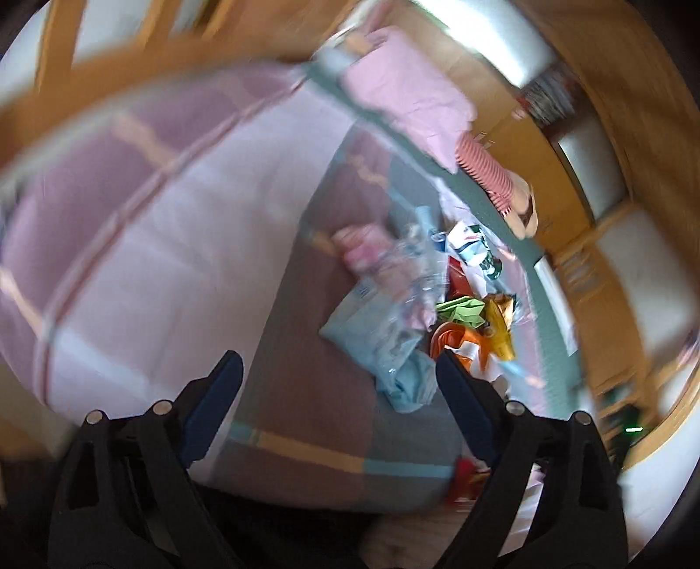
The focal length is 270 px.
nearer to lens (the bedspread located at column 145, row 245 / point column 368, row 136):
The bedspread located at column 145, row 245.
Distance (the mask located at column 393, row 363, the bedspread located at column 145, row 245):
249 mm.
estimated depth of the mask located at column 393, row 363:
239 mm.
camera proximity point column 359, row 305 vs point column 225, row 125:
Point column 359, row 305.
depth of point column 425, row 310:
261 mm.
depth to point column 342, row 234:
316 mm.
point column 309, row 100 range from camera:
515 mm.
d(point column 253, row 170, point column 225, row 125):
102 mm.
